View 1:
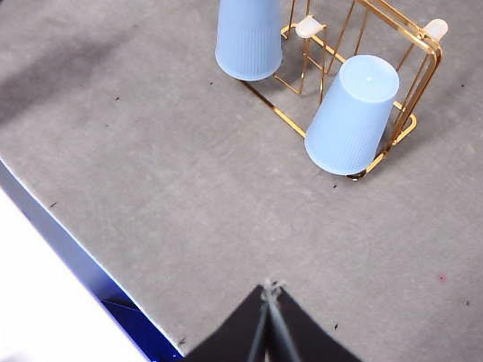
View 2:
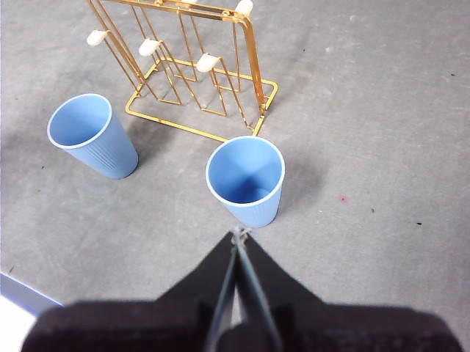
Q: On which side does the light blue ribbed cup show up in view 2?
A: Left
